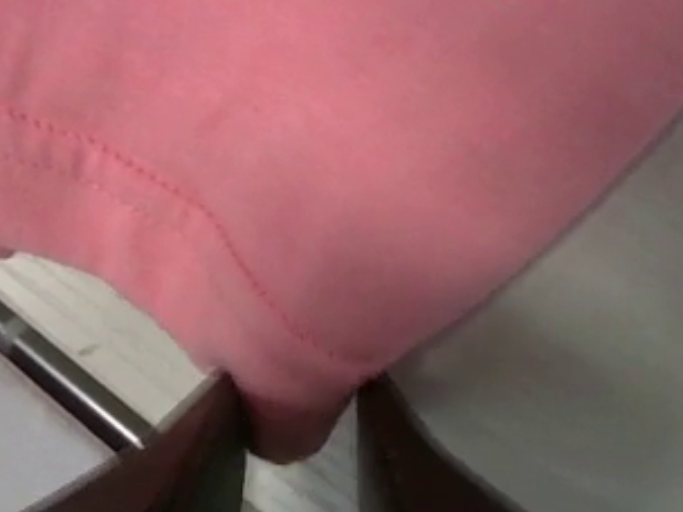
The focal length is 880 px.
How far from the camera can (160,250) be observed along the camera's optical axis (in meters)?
0.141

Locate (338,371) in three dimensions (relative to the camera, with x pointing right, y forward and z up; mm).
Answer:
(-1, 134, -18)

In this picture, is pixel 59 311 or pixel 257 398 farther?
pixel 59 311

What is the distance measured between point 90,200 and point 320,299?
41 mm

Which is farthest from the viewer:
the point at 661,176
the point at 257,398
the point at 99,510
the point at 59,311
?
the point at 59,311

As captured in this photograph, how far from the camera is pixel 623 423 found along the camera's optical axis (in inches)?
4.98

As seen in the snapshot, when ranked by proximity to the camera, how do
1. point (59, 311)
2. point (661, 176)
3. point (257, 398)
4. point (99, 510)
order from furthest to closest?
point (59, 311)
point (257, 398)
point (661, 176)
point (99, 510)

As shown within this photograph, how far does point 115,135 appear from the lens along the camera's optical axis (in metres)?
0.136

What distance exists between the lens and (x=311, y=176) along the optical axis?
126 mm

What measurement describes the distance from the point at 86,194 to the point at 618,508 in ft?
0.316

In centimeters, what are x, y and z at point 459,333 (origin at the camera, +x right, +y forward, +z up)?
(1.8, 13.4, -1.2)

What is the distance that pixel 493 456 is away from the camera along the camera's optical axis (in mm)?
140

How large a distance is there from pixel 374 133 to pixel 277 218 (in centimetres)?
2.0

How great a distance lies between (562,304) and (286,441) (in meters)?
0.052

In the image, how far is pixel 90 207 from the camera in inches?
5.55

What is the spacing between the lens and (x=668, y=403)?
122 millimetres

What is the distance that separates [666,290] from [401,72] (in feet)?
0.149

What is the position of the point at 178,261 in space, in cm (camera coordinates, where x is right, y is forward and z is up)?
(-2.6, 14.1, -0.1)

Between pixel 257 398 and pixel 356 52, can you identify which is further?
pixel 257 398

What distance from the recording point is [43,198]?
140 mm

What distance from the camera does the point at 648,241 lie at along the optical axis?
11.4cm

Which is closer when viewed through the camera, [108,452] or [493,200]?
[493,200]
